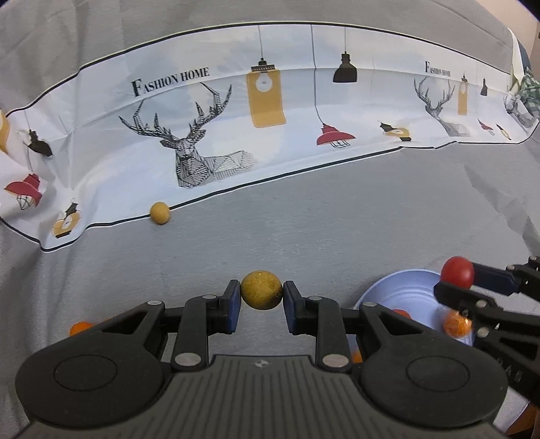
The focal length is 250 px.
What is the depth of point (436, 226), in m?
0.31
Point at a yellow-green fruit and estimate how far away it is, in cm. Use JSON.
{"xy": [261, 290], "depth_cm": 13.7}
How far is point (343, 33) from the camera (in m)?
0.35
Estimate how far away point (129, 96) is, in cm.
31.5
